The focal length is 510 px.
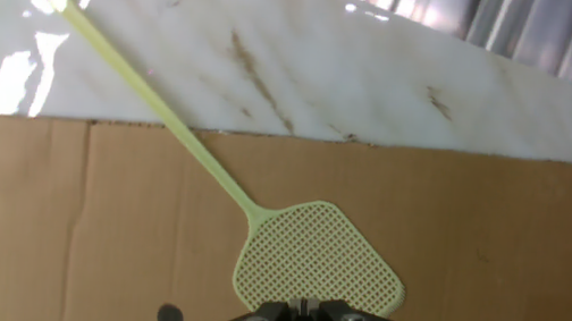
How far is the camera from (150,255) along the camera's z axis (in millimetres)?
430

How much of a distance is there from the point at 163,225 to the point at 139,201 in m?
0.029

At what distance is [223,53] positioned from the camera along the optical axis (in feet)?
1.406

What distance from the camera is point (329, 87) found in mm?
422

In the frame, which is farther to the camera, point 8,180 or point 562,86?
point 8,180

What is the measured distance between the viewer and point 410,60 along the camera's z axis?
417 mm

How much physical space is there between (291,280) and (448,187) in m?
0.150

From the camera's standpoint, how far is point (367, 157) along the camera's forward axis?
0.418m

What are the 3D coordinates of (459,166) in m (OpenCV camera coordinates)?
(0.141, 0.005, 0.412)

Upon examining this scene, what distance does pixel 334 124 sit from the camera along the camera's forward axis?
0.422 m

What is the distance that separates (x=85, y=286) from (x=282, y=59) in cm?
24.8

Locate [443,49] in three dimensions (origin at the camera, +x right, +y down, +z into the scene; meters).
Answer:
(0.129, -0.091, 0.415)

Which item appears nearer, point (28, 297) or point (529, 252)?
point (529, 252)

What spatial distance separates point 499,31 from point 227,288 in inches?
12.08

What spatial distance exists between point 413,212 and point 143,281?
0.230 meters

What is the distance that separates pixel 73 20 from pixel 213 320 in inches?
10.69

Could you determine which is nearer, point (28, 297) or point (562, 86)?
point (562, 86)

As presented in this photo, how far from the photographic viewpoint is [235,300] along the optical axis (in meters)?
0.423

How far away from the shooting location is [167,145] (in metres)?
0.429

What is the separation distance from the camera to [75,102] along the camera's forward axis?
1.435 feet

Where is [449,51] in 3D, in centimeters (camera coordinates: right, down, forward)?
(13.4, -8.9, 41.4)
